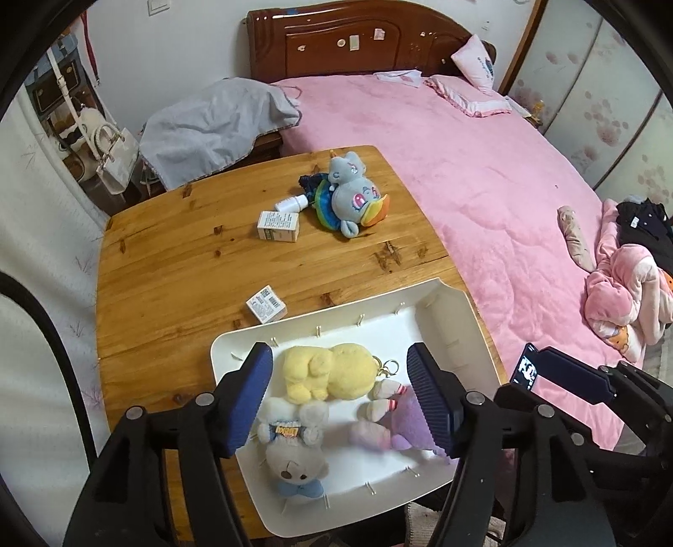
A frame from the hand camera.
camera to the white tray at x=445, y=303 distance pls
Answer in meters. The camera is 0.310 m from the white tray at x=445, y=303.
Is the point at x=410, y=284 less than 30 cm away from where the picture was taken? No.
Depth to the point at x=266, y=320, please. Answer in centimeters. Looks like 30.4 cm.
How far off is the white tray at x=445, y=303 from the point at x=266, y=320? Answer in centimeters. That's roughly 22.6 cm.
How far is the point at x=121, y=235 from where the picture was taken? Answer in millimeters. Close to 359 mm.
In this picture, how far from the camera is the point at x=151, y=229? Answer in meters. That's 0.373 m.
